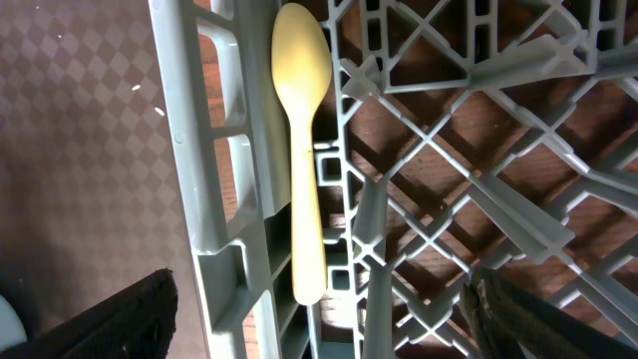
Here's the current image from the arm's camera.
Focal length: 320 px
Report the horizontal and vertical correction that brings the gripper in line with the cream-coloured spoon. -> Jog 0.7 centimetres to the left and 5.6 centimetres up.
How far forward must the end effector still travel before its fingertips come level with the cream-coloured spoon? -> 8.6 centimetres more.
